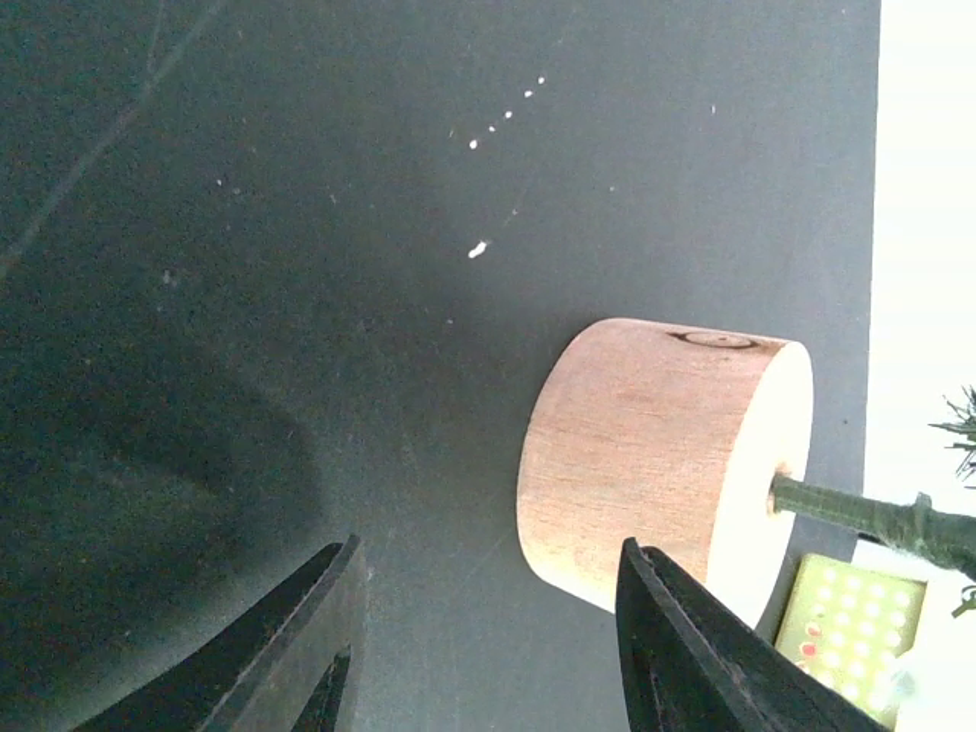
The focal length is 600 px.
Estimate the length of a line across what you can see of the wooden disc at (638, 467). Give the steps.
True span ≈ 6.0 cm
Edge pixels: (523, 452), (768, 484)
Span in pixels = √((768 - 523)² + (484 - 452)²) = 247 px
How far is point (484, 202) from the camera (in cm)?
12.4
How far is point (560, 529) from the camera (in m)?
0.144
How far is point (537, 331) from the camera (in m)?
0.146
